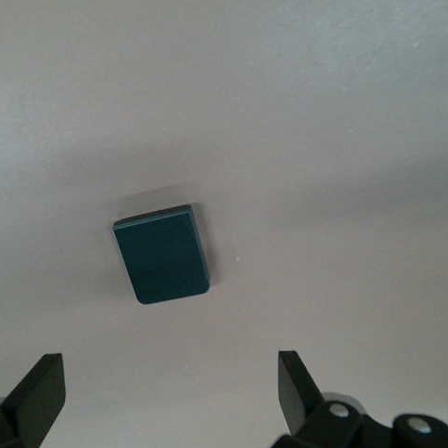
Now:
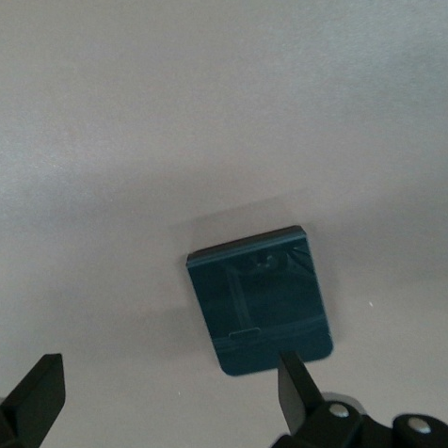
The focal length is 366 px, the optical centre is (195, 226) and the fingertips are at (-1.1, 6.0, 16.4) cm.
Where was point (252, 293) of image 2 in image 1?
[157, 249]
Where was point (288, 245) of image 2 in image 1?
[181, 218]
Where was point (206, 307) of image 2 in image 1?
[126, 258]
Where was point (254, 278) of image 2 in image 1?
[158, 239]
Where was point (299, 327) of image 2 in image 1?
[187, 272]
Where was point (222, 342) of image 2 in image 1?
[138, 282]
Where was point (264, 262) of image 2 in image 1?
[165, 228]
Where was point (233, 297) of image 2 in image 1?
[145, 252]
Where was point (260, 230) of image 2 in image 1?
[163, 206]
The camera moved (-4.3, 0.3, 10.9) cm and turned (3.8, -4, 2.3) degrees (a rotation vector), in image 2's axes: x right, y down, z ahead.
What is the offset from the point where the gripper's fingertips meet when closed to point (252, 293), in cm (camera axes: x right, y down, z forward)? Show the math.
Same point in image 1: (157, 249)
Lens distortion: small
Without the rotation = (157, 249) rotated by (-3.8, 4, -2.3) degrees = (184, 274)
Shift in x = 184 - 252 = -68 px
Pixels from centre = 184 - 195 = -11 px
Depth = (focal length * move right - pixels from centre * move ahead) / shift = (366 * (-4.3) - (-11) * 10.9) / (-68) = (-1573.8 - (-119.9)) / (-68) = -1453.9 / (-68) = 21.4 cm
Right of the camera = (x - centre x) * depth / focal length = (252 - 195) * 21.4 / 366 = 3.3 cm
Down from the camera = (y - centre y) * depth / focal length = (293 - 226) * 21.4 / 366 = 3.9 cm
From the fingertips = (right, down, depth) - fingertips = (3.3, 3.9, 21.4) - (-1.1, 6.0, 16.4) = (4.4, -2.1, 5.0) cm
Between the fingers? no
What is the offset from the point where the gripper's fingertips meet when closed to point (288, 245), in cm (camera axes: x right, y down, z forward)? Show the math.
Same point in image 1: (181, 218)
Lens distortion: small
Without the rotation = (181, 218) rotated by (-3.8, 4, -2.3) degrees = (207, 242)
Shift in x = 207 - 288 = -81 px
Pixels from centre = 207 - 195 = 12 px
Depth = (focal length * move right - pixels from centre * move ahead) / shift = (366 * (-4.3) - 12 * 10.9) / (-81) = (-1573.8 - 130.8) / (-81) = -1704.6 / (-81) = 21.0 cm
Right of the camera = (x - centre x) * depth / focal length = (288 - 195) * 21.0 / 366 = 5.3 cm
Down from the camera = (y - centre y) * depth / focal length = (245 - 226) * 21.0 / 366 = 1.1 cm
From the fingertips = (right, down, depth) - fingertips = (5.3, 1.1, 21.0) - (-1.1, 6.0, 16.4) = (6.4, -4.9, 4.6) cm
Between the fingers? no
